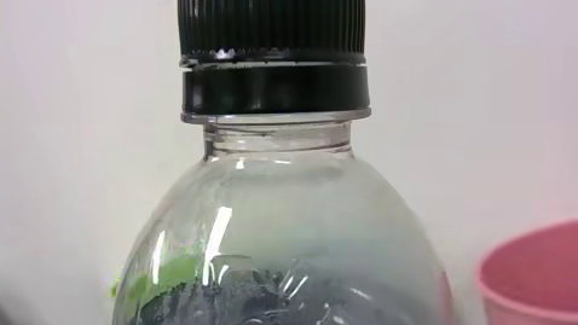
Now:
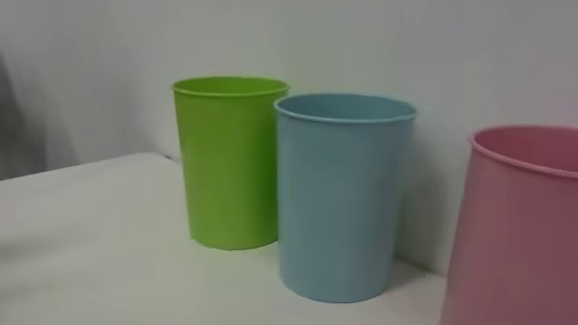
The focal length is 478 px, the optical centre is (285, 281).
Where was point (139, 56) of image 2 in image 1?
[96, 254]
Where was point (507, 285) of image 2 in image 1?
out of view
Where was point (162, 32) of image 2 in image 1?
[109, 227]
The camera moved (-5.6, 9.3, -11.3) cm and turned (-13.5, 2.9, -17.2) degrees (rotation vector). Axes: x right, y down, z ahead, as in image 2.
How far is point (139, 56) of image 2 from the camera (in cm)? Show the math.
Match in image 1: (96, 254)
Lens distortion: small
Corrected for the turn = (96, 254) rotated by (13.5, -2.9, 17.2) degrees = (91, 73)
Disparity in x = 91 - 139 = -48 px
Pixels from centre = 91 - 285 = -194 px
Depth = (focal length × move right - pixels from centre × move ahead) / disparity = (478 × (-5.6) - (-194) × (-11.3)) / (-48) = (-2676.8 - 2192.2) / (-48) = -4869 / (-48) = 101.4 cm
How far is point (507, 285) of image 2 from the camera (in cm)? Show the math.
Match in image 1: out of view, so can't triangulate
Depth ≈ 40.4 cm
